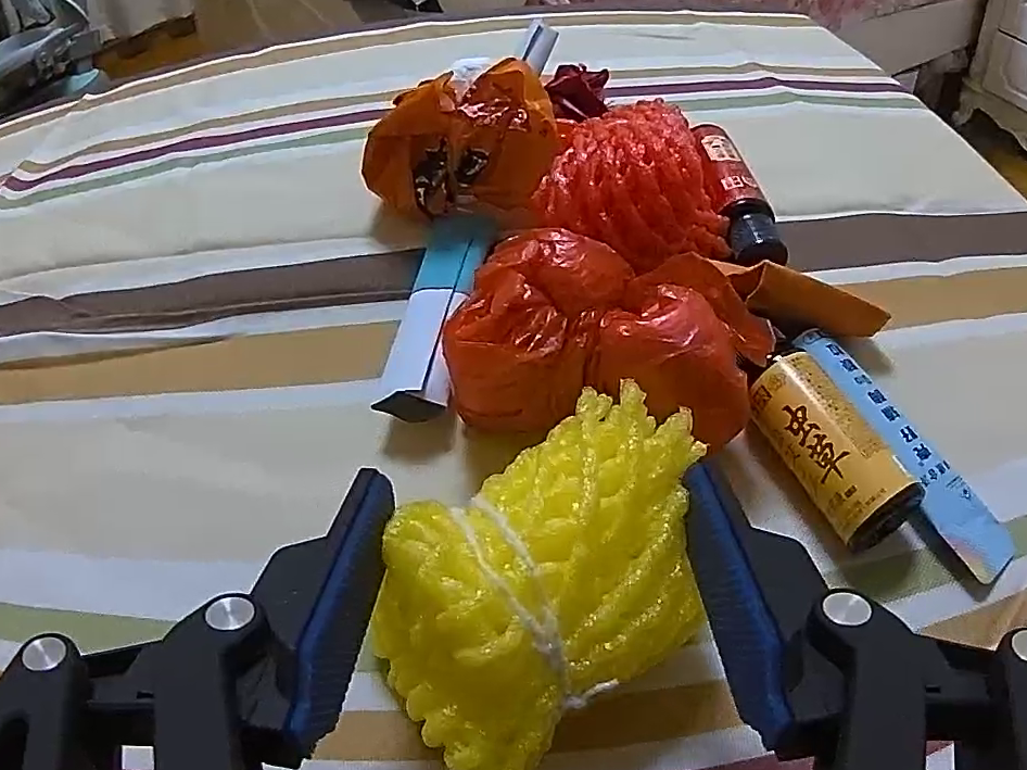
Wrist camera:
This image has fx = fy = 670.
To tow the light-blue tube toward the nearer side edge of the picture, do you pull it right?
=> Yes
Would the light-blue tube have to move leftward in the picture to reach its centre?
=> Yes
